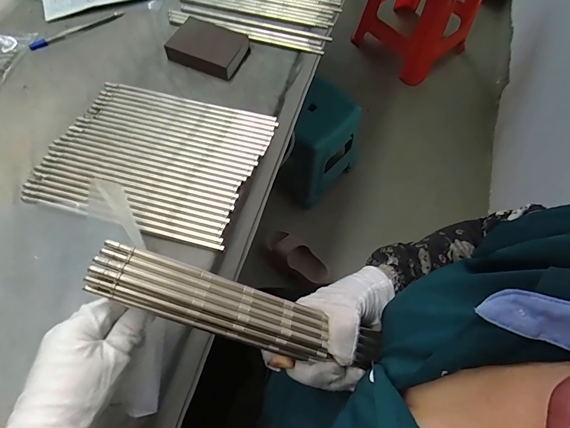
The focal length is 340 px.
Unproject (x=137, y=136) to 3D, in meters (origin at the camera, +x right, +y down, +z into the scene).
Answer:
(-0.182, -0.096, 0.422)

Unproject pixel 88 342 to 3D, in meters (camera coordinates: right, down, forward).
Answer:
(-0.134, 0.088, 0.233)

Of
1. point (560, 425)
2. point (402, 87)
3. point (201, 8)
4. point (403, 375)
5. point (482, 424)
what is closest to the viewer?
point (560, 425)

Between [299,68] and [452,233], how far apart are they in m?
0.322

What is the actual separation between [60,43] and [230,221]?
400mm

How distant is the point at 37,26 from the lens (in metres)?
0.520

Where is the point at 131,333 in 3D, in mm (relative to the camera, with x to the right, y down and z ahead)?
(-116, 90, 257)

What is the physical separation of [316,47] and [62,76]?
36.2 centimetres

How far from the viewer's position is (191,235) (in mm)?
366

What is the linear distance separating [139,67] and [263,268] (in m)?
0.749

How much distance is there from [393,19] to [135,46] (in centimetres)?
179.4

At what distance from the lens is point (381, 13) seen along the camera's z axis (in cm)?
184.4

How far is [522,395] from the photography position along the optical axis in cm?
17.5

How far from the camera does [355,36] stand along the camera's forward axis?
5.519ft

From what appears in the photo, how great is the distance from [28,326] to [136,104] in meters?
0.282

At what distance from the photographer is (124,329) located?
0.840 feet

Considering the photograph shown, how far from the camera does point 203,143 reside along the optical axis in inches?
16.50

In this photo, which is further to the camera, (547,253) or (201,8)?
(201,8)

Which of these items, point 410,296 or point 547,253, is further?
point 410,296

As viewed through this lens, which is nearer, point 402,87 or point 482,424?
point 482,424

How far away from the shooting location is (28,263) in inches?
14.11

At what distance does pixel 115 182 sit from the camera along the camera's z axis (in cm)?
39.4

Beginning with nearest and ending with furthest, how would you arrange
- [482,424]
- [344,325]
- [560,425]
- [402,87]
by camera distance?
[560,425]
[482,424]
[344,325]
[402,87]
